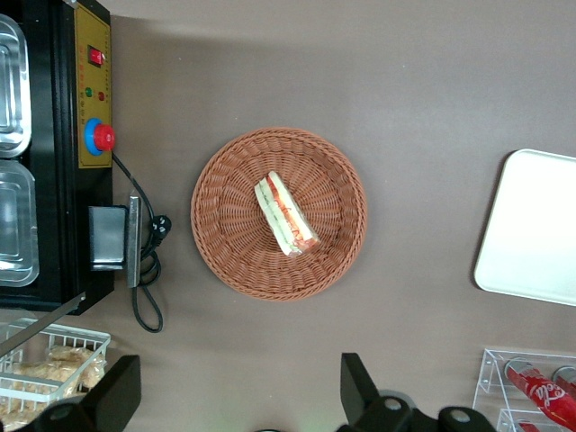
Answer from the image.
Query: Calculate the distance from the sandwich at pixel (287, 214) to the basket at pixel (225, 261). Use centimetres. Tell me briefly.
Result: The sandwich at pixel (287, 214) and the basket at pixel (225, 261) are 15.7 cm apart.
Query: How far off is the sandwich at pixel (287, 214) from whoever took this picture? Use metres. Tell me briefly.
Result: The camera is separated from the sandwich at pixel (287, 214) by 0.531 m.
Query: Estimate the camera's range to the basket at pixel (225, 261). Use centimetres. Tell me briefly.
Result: From where the picture was taken, the basket at pixel (225, 261) is about 61.1 cm away.
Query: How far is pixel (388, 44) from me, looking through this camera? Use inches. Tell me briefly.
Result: Pixel (388, 44) appears at a camera distance of 23.2 in.
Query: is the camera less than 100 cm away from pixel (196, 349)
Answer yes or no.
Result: yes
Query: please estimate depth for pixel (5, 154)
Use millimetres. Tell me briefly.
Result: The z-distance from the camera to pixel (5, 154) is 474 mm.
